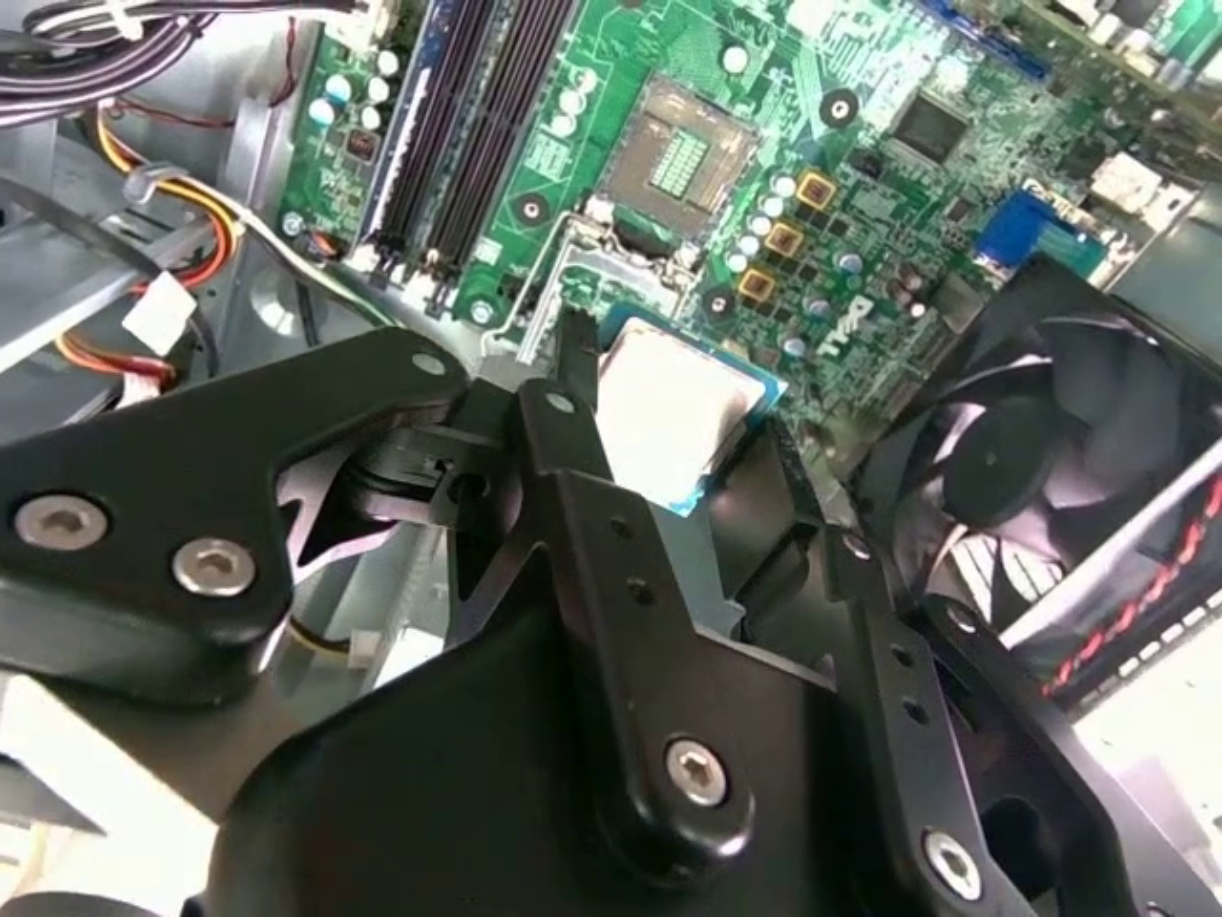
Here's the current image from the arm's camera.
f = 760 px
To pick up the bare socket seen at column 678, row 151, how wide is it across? approx. 4.0 centimeters
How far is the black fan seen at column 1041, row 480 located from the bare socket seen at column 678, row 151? approx. 15.0 centimeters
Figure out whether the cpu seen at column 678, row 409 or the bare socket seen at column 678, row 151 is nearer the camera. the cpu
